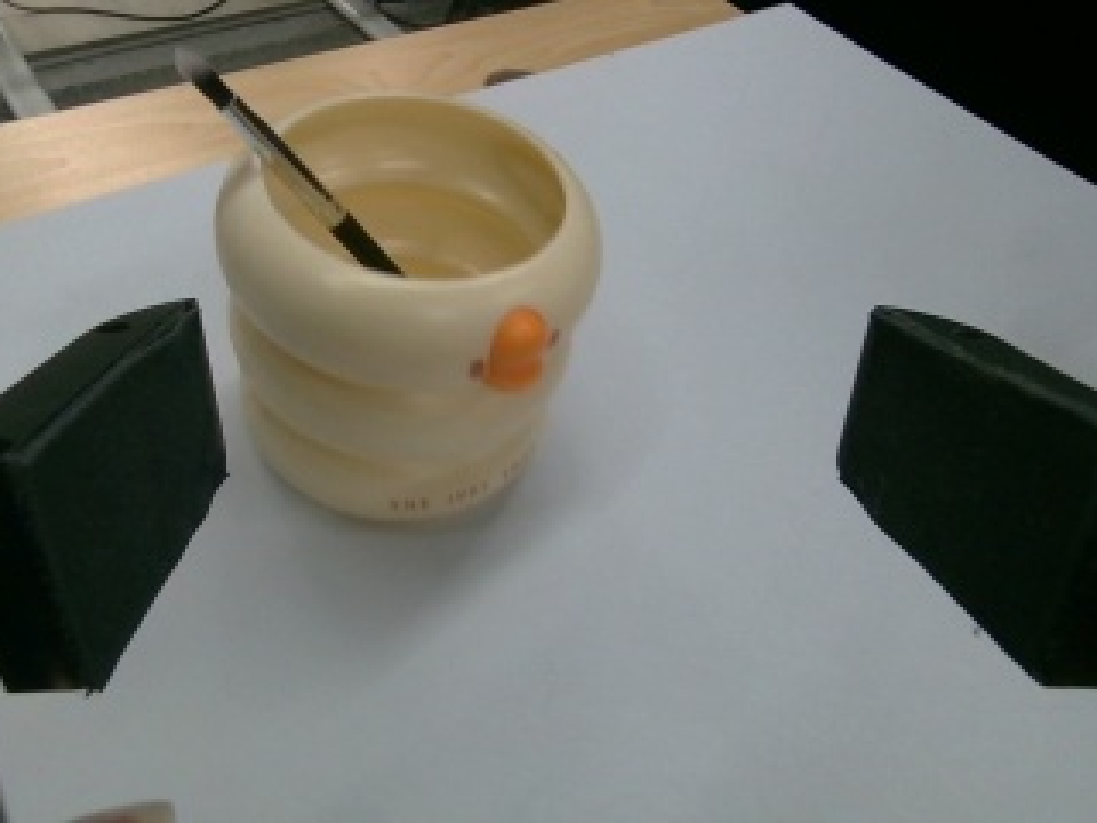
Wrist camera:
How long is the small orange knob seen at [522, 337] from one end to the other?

2.0cm.

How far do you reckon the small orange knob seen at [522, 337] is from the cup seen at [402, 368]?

2.9cm.

